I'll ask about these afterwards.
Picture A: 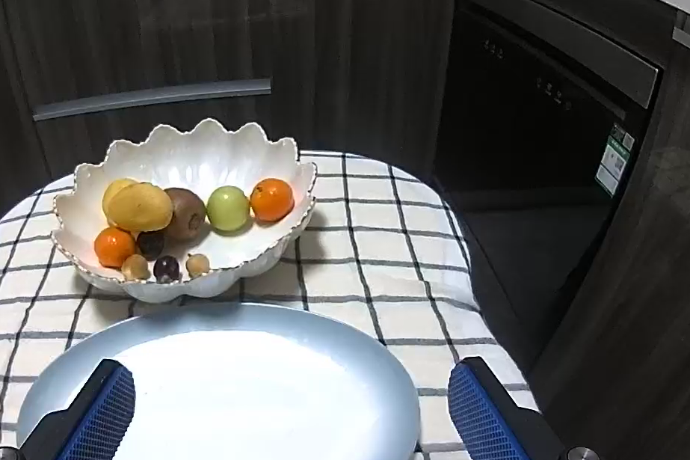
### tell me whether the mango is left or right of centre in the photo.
left

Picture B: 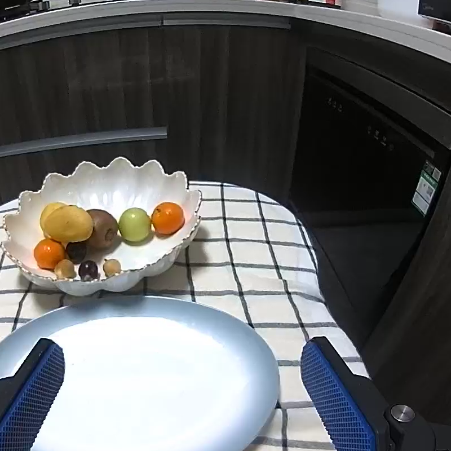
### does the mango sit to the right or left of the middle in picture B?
left

